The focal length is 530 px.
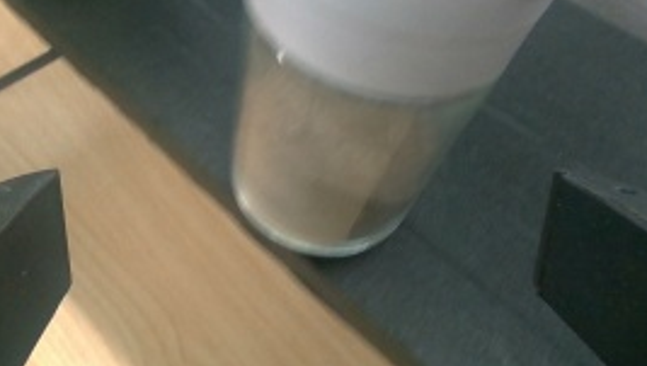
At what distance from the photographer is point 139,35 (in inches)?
8.01

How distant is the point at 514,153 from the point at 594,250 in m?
0.125

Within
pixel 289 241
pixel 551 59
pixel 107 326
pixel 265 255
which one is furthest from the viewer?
pixel 265 255

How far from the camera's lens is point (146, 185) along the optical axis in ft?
1.305

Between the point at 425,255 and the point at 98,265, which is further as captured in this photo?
the point at 98,265

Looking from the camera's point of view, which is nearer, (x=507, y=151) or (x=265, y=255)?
(x=507, y=151)

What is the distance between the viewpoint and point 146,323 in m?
0.345

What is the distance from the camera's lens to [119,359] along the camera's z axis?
33.0 cm

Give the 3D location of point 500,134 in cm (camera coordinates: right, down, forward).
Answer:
(6.7, -1.9, 21.1)

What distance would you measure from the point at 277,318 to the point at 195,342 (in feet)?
0.192

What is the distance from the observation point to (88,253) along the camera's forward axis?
0.360 meters

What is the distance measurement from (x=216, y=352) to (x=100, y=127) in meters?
0.208

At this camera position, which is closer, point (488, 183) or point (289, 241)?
point (289, 241)

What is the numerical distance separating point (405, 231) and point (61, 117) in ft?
1.140

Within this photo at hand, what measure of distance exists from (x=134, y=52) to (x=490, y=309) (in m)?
0.157

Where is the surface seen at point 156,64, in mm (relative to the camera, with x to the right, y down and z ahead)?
(-65, -46, 197)

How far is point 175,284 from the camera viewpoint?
0.362 m

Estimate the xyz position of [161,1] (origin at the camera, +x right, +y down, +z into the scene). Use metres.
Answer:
(-0.070, -0.079, 0.217)

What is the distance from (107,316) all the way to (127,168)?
0.118 meters

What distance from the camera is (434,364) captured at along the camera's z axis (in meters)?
0.160

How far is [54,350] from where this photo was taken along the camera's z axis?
32.4 centimetres

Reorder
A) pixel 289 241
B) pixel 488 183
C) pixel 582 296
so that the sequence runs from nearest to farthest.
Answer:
pixel 582 296, pixel 289 241, pixel 488 183

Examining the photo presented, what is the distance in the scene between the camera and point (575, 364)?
0.554 ft
